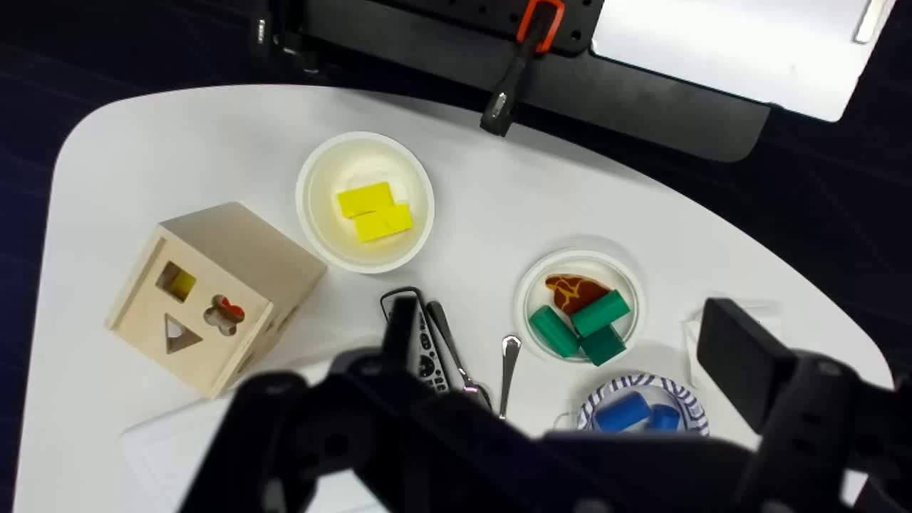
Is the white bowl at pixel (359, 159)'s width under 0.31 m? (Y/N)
Y
